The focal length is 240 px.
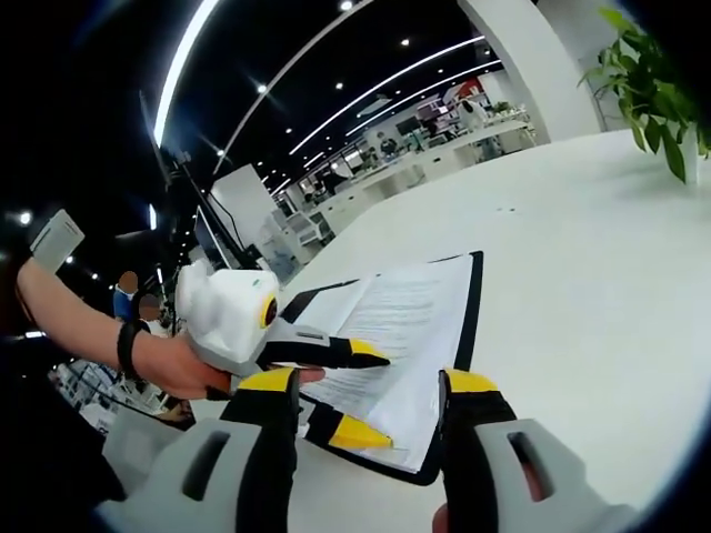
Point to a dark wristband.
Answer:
[128,348]

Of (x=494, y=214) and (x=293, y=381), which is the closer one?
(x=293, y=381)

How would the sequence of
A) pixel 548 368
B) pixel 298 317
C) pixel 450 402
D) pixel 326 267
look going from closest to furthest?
pixel 450 402, pixel 548 368, pixel 298 317, pixel 326 267

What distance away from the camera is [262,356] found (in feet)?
0.593

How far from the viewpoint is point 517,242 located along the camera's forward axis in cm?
29.9

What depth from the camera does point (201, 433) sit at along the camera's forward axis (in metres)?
0.047

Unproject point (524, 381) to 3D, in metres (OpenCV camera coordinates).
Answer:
(0.131, 0.090, 0.145)

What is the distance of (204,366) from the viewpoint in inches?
5.77

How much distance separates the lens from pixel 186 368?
5.68 inches

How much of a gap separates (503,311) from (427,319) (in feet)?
0.303

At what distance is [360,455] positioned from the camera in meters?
0.163

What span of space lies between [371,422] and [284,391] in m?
0.138

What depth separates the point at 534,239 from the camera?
27.8cm

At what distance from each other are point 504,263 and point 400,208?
0.607 metres

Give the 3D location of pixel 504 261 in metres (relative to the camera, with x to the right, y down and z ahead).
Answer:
(0.193, -0.014, 0.284)

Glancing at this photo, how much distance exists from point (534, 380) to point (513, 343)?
4.7cm

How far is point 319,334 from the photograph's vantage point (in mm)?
231

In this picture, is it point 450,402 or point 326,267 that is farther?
point 326,267
